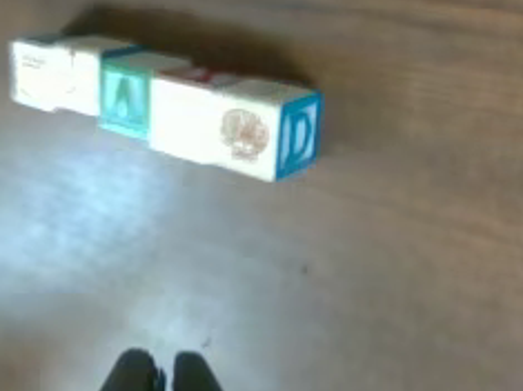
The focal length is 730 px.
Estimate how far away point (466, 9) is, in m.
0.235
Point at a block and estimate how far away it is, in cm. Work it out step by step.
Position in the image: (270, 112)
Edge pixels: (214, 121), (319, 139)
Apparent span = √((319 - 214)² + (139 - 121)²) = 107 px
Actual span ≈ 4.1 cm
Depth = focal length · actual span / apparent span = 730 · 4.1 / 107 = 28.0 cm
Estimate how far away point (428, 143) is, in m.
0.252
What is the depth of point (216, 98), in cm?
27.2
